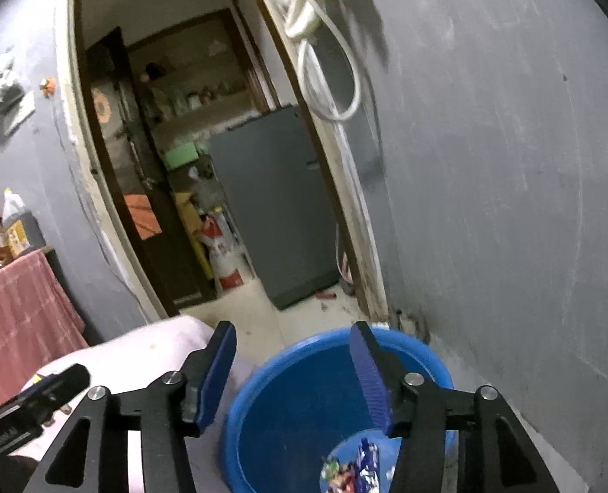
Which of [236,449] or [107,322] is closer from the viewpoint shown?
[236,449]

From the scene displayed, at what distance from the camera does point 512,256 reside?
0.398 m

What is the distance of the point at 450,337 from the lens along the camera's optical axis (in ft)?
2.302

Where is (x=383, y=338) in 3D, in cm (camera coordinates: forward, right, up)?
(31.8, 10.3, -11.7)

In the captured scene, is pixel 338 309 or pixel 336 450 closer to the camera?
pixel 336 450

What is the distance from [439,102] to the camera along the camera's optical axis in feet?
1.420

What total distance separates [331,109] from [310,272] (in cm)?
75.4

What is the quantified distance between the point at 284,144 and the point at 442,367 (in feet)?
3.352

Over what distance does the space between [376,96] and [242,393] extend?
73.9cm

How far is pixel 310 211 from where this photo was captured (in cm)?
115.9

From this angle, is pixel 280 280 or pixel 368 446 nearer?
pixel 368 446

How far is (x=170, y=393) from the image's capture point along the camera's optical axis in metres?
0.065

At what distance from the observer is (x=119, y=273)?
0.659m

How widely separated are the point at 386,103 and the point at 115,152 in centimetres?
148.8

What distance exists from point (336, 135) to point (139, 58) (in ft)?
6.416

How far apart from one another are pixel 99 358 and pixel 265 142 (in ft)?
3.163

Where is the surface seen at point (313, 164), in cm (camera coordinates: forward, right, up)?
(112.0, 4.6, 35.7)

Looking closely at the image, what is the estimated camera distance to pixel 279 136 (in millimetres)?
1047

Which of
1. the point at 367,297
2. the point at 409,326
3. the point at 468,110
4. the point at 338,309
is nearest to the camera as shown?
the point at 468,110

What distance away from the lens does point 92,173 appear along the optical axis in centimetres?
57.3

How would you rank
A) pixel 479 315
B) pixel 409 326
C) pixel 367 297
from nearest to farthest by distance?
pixel 479 315
pixel 409 326
pixel 367 297

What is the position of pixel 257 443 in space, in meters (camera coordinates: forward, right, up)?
(0.281, -0.059, -0.264)

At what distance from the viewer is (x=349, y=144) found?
73.5cm
